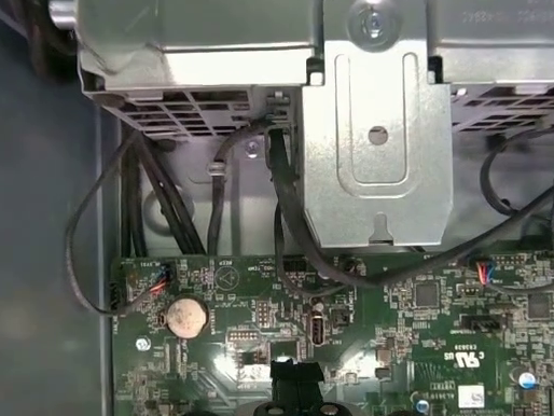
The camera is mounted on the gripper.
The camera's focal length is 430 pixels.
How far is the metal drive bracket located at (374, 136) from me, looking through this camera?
140 mm
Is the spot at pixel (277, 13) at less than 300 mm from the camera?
yes
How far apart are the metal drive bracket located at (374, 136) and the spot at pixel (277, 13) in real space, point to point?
51 mm
